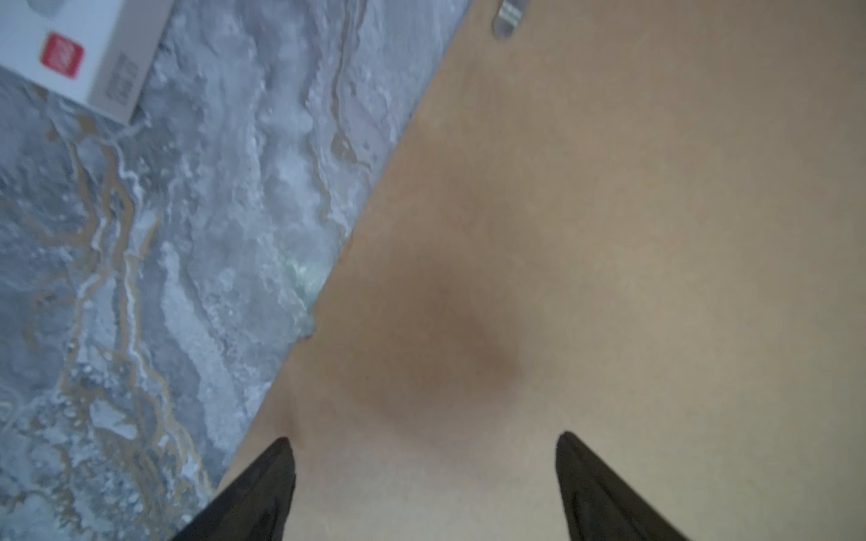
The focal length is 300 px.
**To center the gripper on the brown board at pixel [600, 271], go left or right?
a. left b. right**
b

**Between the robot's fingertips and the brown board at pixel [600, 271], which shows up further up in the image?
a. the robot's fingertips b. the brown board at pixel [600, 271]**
b

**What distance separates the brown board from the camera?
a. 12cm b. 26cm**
a

